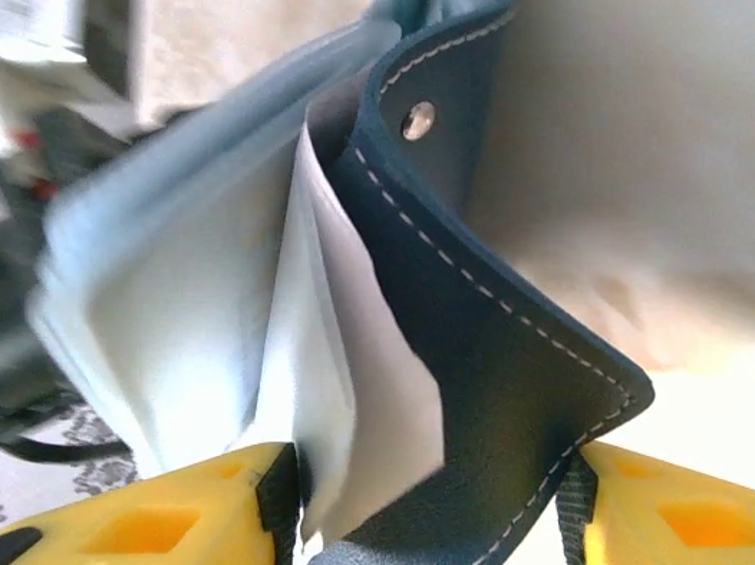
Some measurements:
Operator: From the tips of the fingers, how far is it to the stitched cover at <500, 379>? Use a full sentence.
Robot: Measured at the fingertips, my distance to the stitched cover at <500, 379> is 27 mm.
